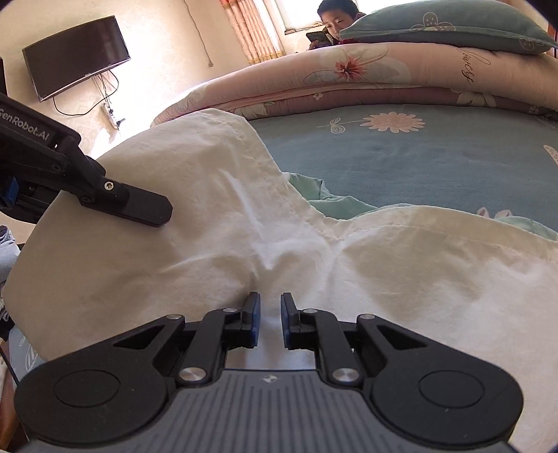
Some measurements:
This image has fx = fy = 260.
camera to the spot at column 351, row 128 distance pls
518 millimeters

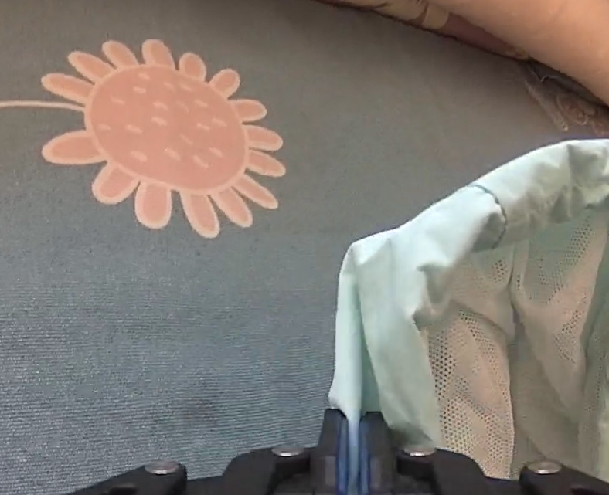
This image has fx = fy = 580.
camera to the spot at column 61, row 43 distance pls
306 millimeters

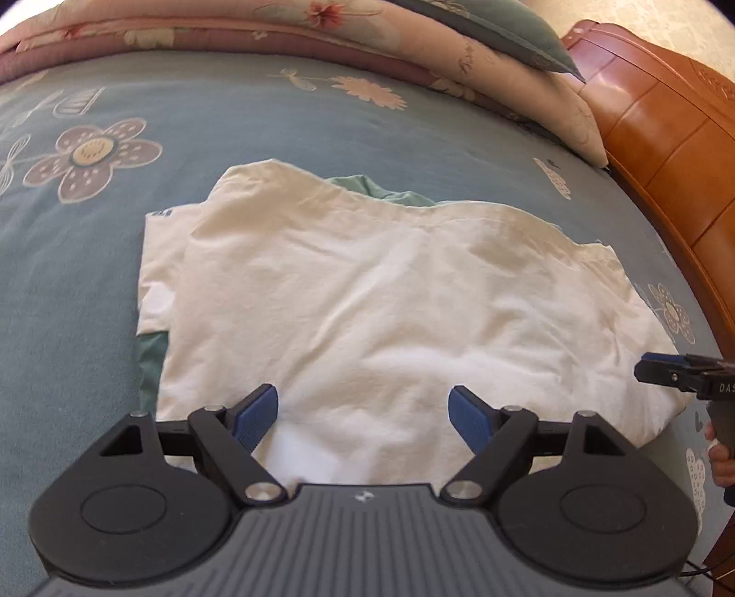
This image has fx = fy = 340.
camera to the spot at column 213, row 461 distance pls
69 millimeters

